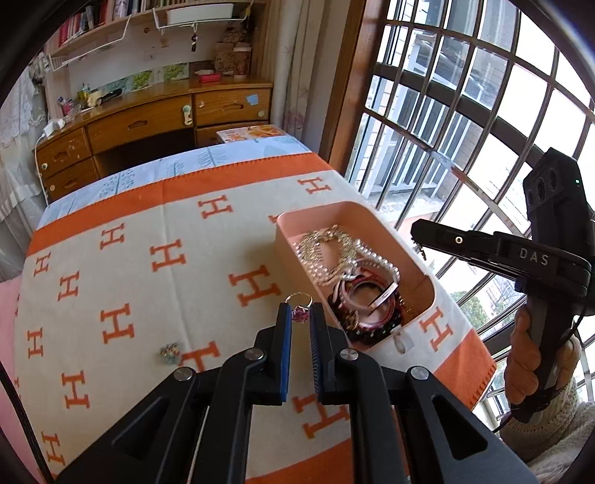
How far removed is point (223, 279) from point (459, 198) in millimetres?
622

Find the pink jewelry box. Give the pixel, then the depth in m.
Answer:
(357, 216), 0.307 m

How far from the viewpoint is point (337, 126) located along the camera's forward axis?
2.541 ft

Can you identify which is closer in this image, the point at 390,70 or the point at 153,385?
the point at 153,385

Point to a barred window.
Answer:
[465,111]

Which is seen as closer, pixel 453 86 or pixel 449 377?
pixel 449 377

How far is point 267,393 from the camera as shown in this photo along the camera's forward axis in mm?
64

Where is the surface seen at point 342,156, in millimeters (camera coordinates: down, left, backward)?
(-409, -198, -901)

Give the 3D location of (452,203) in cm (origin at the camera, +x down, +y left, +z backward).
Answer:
(-14.0, -44.5, -53.1)

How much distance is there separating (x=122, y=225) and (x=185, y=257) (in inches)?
5.54

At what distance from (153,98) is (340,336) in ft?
3.327

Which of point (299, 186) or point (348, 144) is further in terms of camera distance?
point (348, 144)

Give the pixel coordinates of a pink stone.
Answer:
[299, 311]

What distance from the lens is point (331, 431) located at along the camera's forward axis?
6.33 inches

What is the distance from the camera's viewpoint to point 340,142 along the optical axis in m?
0.841

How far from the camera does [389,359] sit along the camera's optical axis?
0.212m

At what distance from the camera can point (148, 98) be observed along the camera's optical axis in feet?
2.005

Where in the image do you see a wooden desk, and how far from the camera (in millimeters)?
(149, 123), 682 millimeters

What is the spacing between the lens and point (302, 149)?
486 millimetres

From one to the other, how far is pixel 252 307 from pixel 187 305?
7.2cm

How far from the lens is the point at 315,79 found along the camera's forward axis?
0.764 meters
